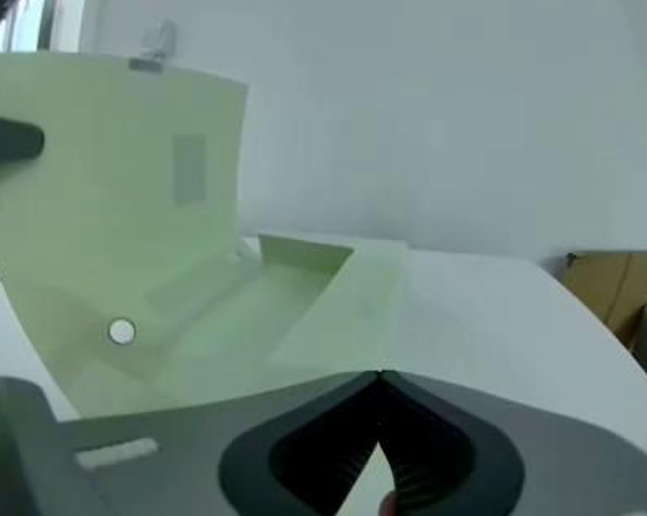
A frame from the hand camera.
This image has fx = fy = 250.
**Question:** Estimate how far from the lens the spot at pixel (389,42) is. I need it in centimetres.
**Answer:** 40.1

**Question:** Looking at this photo, is the spot at pixel (500,224) or the spot at pixel (477,86) farther from where the picture was taken?
**Answer:** spot at pixel (500,224)

**Question:** Report the depth value at the spot at pixel (583,143). I need it in centimetres.
**Answer:** 36.4

**Question:** Camera-to-spot at pixel (538,255) range? I need it in centimetres.
**Answer:** 50.5

**Question:** Give me the depth of the spot at pixel (412,225). I need it in centimetres.
**Answer:** 55.2

**Question:** How far from the camera would you say the spot at pixel (452,192) is? I need it in centimetres.
**Answer:** 49.9

**Question:** What is the true 3D distance from the spot at pixel (412,225) to the spot at pixel (538,255)? I need it in centimetres.
**Answer:** 36.5

